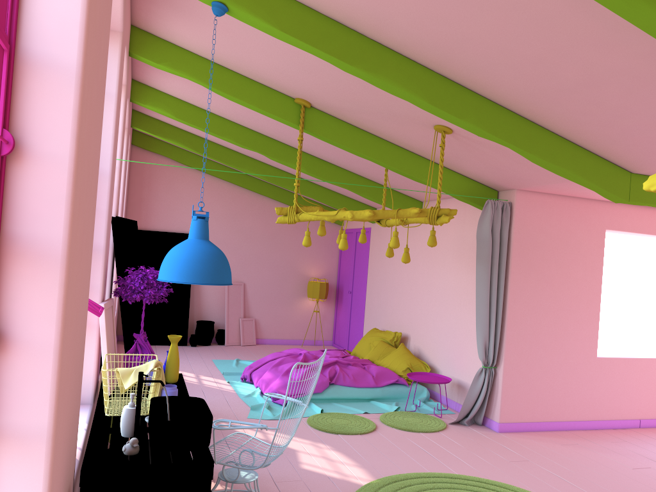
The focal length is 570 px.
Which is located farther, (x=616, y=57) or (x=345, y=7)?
(x=345, y=7)

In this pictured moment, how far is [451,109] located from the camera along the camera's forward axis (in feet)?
15.1

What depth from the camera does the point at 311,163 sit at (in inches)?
332

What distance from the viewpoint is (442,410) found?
25.0 ft

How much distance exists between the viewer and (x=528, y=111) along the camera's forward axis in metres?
4.72

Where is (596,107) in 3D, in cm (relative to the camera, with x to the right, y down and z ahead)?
(202, -109, 428)

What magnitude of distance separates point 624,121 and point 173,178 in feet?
29.0

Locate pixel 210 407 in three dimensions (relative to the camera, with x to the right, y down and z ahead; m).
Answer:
(-1.44, 1.89, 6.96)

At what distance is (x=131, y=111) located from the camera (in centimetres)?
866

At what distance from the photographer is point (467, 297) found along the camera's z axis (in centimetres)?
764

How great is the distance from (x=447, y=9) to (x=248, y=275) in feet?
28.9

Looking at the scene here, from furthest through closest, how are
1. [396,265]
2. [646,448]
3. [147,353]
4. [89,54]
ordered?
[396,265]
[646,448]
[147,353]
[89,54]

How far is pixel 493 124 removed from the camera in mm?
4747

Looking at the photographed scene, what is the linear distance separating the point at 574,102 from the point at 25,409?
413 centimetres

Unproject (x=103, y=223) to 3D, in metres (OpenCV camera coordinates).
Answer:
(-1.69, -0.22, 4.27)

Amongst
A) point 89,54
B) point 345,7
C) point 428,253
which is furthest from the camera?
point 428,253

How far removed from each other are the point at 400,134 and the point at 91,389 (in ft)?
13.2

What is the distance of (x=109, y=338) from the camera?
4347 mm

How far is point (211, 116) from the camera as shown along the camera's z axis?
7.96 m

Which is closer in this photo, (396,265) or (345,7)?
(345,7)

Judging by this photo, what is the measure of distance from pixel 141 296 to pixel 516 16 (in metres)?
3.39

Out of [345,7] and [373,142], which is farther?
[373,142]

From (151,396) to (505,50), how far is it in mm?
3422
